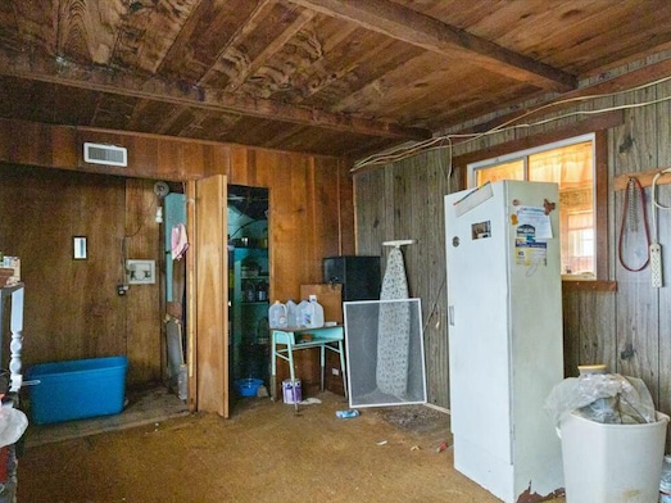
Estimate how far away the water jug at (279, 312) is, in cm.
402.1
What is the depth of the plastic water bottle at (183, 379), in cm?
401.6
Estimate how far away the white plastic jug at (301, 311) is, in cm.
404.3
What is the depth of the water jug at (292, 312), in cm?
406.6
